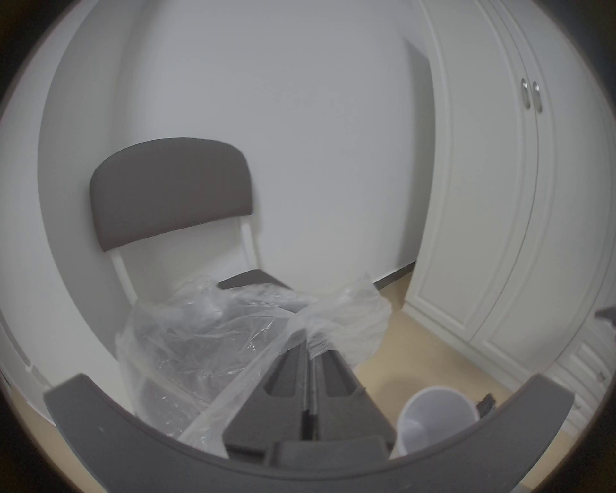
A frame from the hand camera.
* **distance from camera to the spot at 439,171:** 51.7 cm
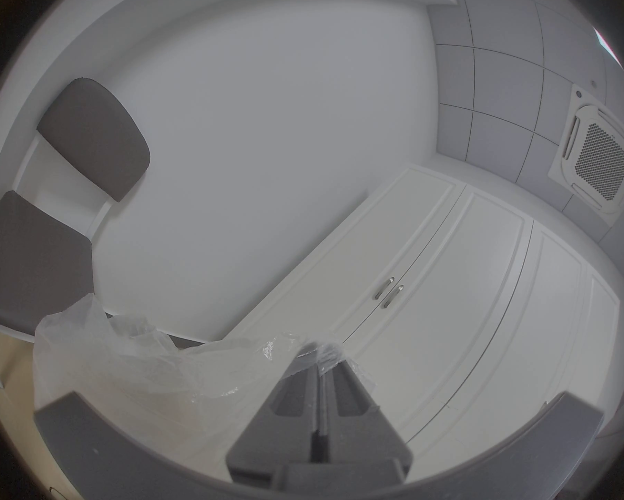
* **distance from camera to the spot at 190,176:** 54.1 cm
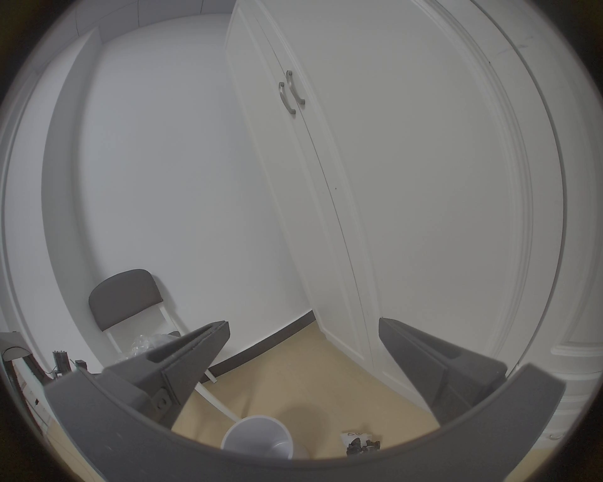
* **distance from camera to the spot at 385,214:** 26.5 cm
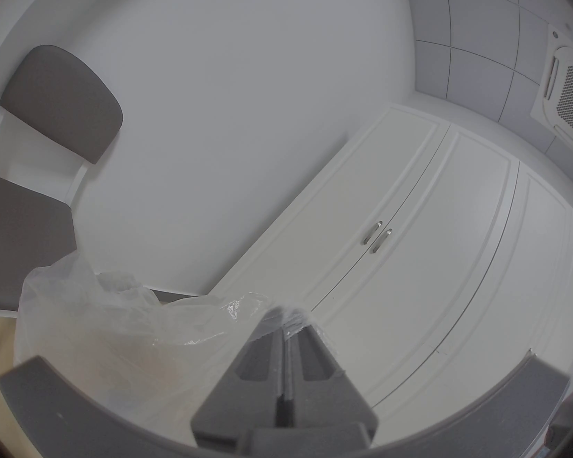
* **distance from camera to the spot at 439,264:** 48.1 cm
